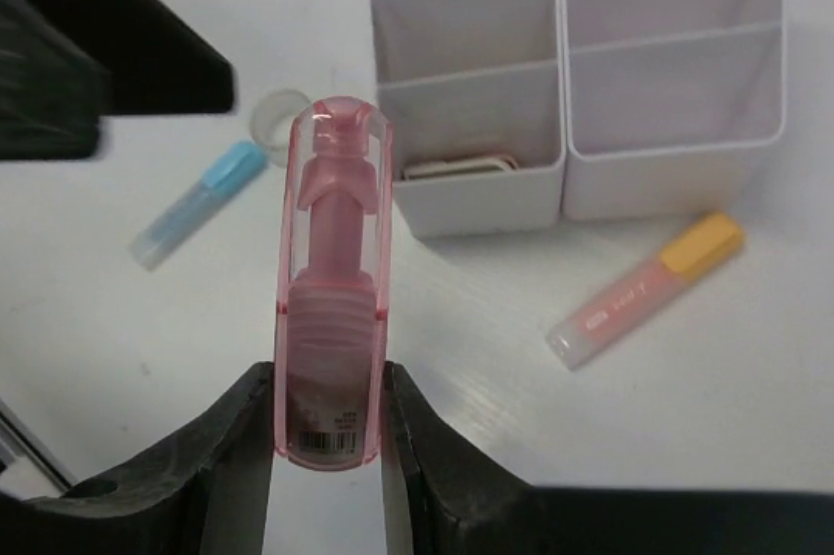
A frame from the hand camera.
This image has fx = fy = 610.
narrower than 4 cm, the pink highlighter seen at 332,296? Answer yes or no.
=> Yes.
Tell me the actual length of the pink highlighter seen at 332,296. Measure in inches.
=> 3.2
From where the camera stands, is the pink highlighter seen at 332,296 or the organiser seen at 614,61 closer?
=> pink highlighter
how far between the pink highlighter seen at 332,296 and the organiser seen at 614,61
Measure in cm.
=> 24.1
